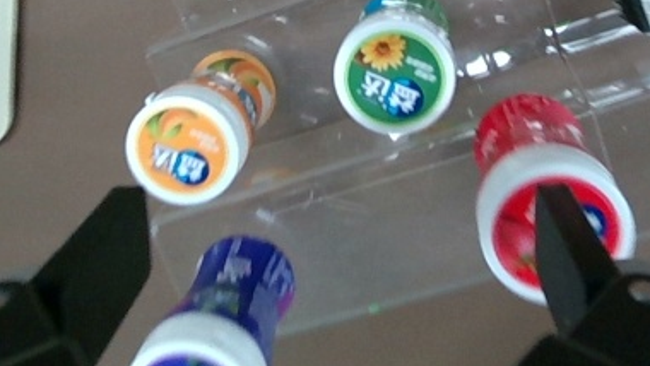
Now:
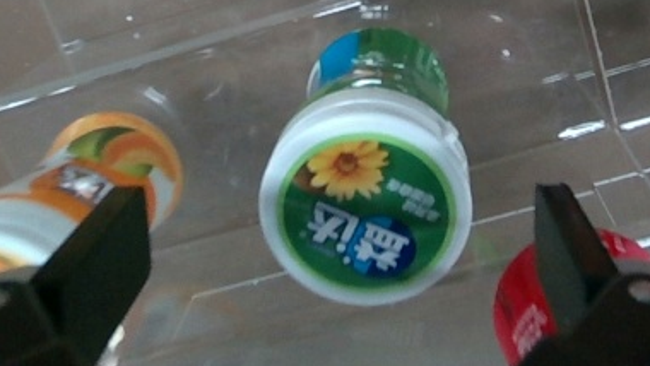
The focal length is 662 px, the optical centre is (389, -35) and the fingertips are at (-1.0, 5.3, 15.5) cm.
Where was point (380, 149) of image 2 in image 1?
[401, 39]
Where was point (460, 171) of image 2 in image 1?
[447, 52]
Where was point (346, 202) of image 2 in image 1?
[383, 71]
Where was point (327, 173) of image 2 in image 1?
[372, 54]
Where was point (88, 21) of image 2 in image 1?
[201, 1]
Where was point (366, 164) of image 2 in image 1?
[393, 48]
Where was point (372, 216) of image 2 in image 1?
[398, 79]
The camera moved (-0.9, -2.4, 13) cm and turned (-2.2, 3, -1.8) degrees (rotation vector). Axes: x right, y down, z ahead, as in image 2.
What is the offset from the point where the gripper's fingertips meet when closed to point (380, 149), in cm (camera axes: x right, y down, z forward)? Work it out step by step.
Match in image 1: (401, 39)
Lens distortion: small
Corrected for the turn = (401, 39) rotated by (2.2, -3, 1.8) degrees = (364, 13)
Parallax in y = 13 − 149 = -136 px
Pixels from centre = 13 − (-35) = 48 px
Depth = (focal length × move down − pixels from centre × move ahead) ÷ parallax = (662 × (-2.4) − 48 × 13) ÷ (-136) = (-1588.8 − 624) ÷ (-136) = -2212.8 ÷ (-136) = 16.3 cm
Right of the camera = (x − centre x) × depth ÷ focal length = (380 − 389) × 16.3 ÷ 662 = -0.2 cm
Down from the camera = (y − centre y) × depth ÷ focal length = (149 − (-35)) × 16.3 ÷ 662 = 4.5 cm
From the fingertips = (right, down, depth) − fingertips = (-0.2, 4.5, 16.3) − (-1.0, 5.3, 15.5) = (0.8, -0.8, 0.8) cm
Between the fingers? maybe
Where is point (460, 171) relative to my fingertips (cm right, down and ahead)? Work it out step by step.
Match in image 1: (447, 52)
Lens distortion: small
Corrected for the turn = (447, 52) rotated by (2.2, -3, 1.8) degrees = (410, 27)
Parallax in y = 27 − 171 = -144 px
Pixels from centre = 27 − (-35) = 62 px
Depth = (focal length × move down − pixels from centre × move ahead) ÷ parallax = (662 × (-2.4) − 62 × 13) ÷ (-144) = (-1588.8 − 806) ÷ (-144) = -2394.8 ÷ (-144) = 16.6 cm
Right of the camera = (x − centre x) × depth ÷ focal length = (460 − 389) × 16.6 ÷ 662 = 1.8 cm
Down from the camera = (y − centre y) × depth ÷ focal length = (171 − (-35)) × 16.6 ÷ 662 = 5.2 cm
From the fingertips = (right, down, depth) − fingertips = (1.8, 5.2, 16.6) − (-1.0, 5.3, 15.5) = (2.8, -0.1, 1.1) cm
Between the fingers? maybe
